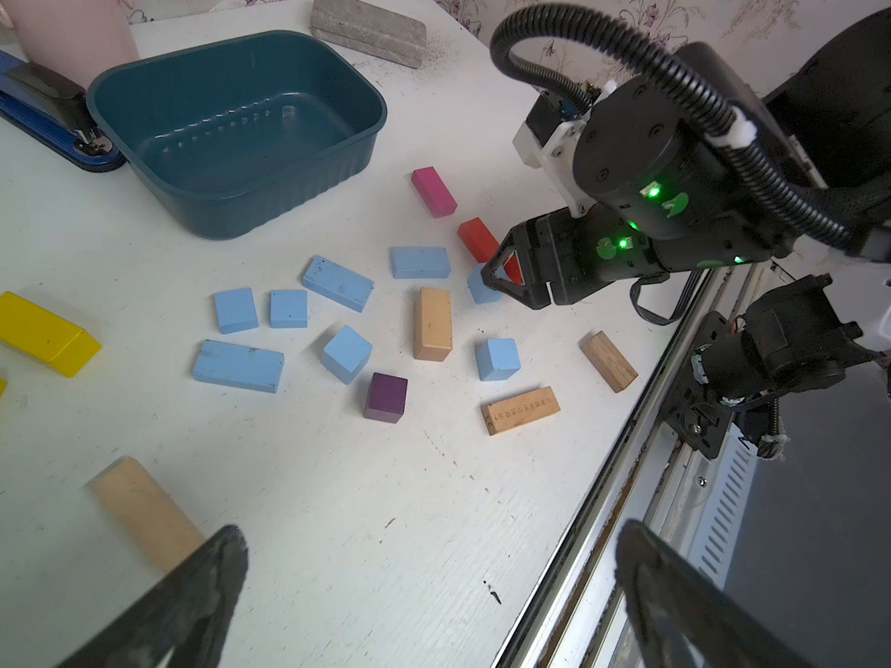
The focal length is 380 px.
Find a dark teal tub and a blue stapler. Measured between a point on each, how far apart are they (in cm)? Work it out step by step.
Dark teal tub: pixel (241, 123), depth ≈ 41.5 cm
Blue stapler: pixel (19, 89), depth ≈ 31.1 cm
Difference across the image ≈ 13.5 cm
Depth difference = 41.5 - 31.1 = 10.4 cm
Straight-line distance = sqrt(difference across the image^2 + depth difference^2) = sqrt(13.5^2 + 10.4^2) = 17.0 cm
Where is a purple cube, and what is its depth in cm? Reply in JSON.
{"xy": [386, 397], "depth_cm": 30.5}
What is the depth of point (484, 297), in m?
0.406
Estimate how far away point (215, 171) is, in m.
0.379
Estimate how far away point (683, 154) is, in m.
0.157
